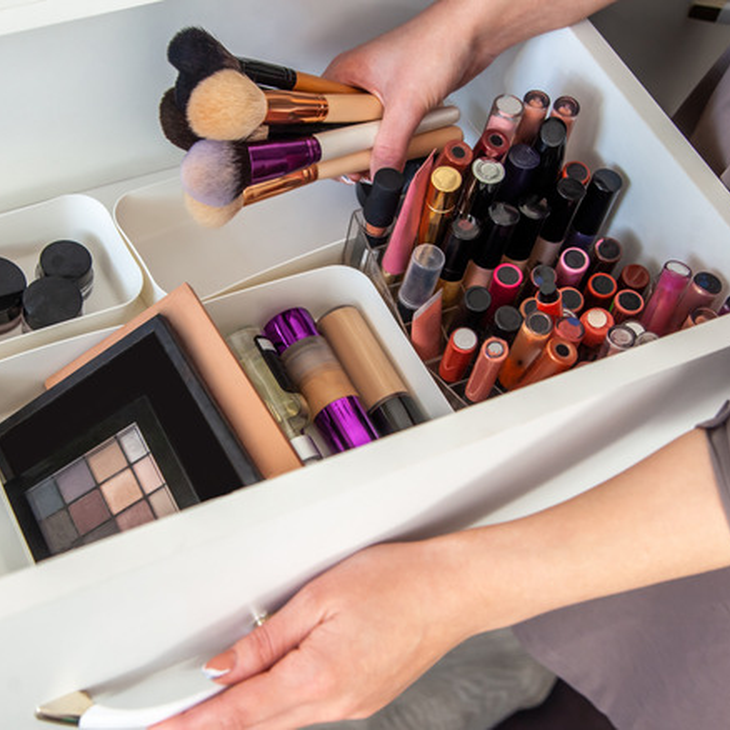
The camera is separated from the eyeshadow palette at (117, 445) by 30.7 inches.
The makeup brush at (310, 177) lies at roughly 32.6 inches from the camera.
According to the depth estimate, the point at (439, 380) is 33.4 inches from the camera.
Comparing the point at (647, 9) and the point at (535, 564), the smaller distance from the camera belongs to the point at (535, 564).
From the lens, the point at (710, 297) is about 31.4 inches away.
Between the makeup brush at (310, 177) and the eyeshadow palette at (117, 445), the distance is 7.1 inches.
